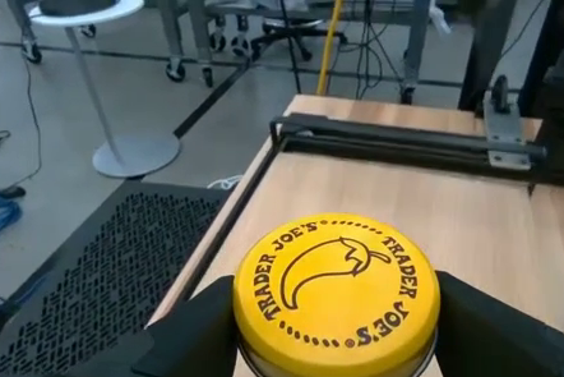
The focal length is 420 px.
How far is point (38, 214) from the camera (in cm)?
163.1
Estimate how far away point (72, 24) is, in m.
1.370
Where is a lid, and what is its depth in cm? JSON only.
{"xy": [338, 286], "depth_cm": 9.2}
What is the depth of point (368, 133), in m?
0.612
